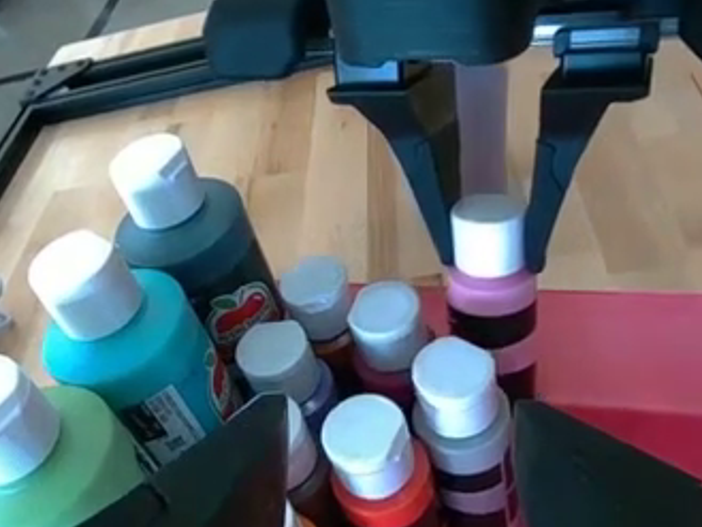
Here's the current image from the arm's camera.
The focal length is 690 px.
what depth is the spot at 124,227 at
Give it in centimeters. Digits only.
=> 25.0
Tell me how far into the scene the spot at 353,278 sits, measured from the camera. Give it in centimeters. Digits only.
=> 41.2
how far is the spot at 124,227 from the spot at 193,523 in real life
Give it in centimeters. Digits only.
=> 20.1
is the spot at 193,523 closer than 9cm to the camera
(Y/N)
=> Y.
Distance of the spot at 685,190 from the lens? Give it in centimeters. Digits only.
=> 40.2
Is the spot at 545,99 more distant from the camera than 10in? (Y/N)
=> N.
